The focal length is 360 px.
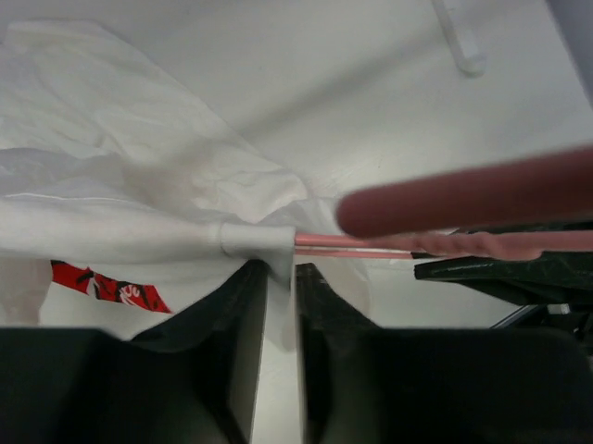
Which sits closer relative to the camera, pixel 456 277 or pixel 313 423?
pixel 313 423

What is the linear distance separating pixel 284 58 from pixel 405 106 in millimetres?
187

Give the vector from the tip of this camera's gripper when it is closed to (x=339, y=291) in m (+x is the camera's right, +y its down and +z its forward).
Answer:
(0.069, 0.071, 0.346)

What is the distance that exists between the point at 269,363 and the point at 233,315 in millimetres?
421

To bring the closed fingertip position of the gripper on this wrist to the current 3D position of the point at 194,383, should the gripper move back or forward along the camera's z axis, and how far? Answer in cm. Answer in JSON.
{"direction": "back", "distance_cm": 9.9}

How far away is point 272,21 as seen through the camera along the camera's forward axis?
49.9cm

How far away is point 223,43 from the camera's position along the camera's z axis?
1.590 feet

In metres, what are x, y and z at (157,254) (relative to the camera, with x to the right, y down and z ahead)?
(-0.058, 0.012, 0.154)

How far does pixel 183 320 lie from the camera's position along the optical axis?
0.084 metres

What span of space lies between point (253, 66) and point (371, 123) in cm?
18.2

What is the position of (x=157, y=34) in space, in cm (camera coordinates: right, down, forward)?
(-17.7, -25.3, 47.0)

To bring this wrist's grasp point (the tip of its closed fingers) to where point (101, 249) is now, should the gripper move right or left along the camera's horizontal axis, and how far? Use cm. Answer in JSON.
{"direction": "left", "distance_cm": 7.5}

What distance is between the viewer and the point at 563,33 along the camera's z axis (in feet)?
1.971

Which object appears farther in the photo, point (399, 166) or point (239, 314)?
point (399, 166)

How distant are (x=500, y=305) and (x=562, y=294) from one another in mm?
403

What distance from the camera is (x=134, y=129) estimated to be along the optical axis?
1.496ft

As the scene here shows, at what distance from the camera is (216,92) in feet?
1.574

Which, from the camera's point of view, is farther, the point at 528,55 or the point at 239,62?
the point at 528,55

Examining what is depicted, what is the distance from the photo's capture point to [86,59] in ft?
1.470

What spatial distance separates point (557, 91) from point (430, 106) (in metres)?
0.231

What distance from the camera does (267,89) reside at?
49.2cm

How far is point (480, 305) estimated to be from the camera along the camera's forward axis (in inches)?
21.06

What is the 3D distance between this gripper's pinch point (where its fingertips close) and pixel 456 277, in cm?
9.4

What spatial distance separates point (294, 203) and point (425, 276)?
12.32 inches

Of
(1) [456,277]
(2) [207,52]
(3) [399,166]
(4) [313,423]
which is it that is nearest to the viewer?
(4) [313,423]

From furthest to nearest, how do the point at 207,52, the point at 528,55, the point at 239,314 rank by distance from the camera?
the point at 528,55 → the point at 207,52 → the point at 239,314

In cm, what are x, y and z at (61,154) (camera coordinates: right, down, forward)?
(-28.3, -9.0, 43.8)
